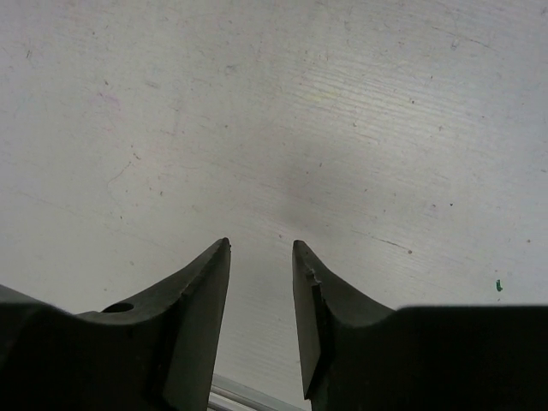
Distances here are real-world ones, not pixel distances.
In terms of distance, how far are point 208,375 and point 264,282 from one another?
145mm

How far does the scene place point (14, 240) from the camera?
289 millimetres

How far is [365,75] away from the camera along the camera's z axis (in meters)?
0.211

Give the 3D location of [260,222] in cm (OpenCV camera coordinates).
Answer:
(-1.0, 0.8, 24.4)

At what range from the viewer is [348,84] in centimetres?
21.4

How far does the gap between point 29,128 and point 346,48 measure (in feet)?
0.816

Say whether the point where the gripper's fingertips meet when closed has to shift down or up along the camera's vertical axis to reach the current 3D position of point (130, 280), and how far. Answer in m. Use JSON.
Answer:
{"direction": "down", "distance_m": 0.041}

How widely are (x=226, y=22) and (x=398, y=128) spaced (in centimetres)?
13.2

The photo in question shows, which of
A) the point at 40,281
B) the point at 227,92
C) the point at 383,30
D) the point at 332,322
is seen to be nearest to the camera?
the point at 332,322

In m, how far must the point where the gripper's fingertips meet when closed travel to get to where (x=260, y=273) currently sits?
0.107

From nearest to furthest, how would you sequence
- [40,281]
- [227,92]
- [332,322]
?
[332,322] < [227,92] < [40,281]

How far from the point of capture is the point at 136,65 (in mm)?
237

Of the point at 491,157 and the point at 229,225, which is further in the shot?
the point at 229,225

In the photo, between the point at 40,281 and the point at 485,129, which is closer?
the point at 485,129

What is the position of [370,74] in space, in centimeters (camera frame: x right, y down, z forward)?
(6.0, -8.6, 21.0)

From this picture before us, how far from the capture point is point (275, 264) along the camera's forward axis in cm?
24.8

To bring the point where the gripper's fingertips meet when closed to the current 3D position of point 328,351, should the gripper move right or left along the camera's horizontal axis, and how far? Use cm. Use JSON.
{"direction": "right", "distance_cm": 1.7}

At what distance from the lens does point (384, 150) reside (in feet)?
0.715

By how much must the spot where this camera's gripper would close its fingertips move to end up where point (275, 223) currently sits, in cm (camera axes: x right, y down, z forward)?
(0.7, -0.8, 9.2)

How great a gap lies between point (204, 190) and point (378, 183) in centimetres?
12.3

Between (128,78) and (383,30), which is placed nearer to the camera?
(383,30)

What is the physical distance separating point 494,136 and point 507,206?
0.046 meters

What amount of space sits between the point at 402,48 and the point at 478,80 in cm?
4.9

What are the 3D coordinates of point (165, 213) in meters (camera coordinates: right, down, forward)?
(-0.083, 0.002, 0.257)

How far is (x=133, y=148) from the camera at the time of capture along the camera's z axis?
251mm

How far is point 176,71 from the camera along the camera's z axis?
23.2cm

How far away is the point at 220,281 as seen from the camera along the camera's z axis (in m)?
0.128
